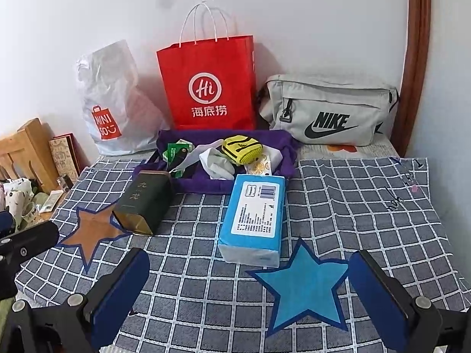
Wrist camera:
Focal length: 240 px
Operator: How much is the width of the blue box (m)?
Robot: 0.087
Operator: What's the camera's distance to the blue box (m)?
Robot: 0.343
